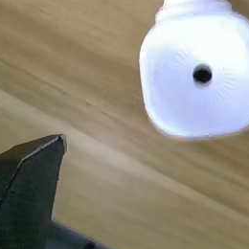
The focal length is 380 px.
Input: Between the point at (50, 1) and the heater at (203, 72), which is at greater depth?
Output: point at (50, 1)
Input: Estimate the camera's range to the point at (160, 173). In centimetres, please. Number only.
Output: 19.3
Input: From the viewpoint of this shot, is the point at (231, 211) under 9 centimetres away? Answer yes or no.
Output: no
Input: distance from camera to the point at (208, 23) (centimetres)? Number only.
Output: 13.1
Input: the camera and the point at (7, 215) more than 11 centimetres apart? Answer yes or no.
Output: no
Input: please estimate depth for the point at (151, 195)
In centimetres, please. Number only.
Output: 19.6
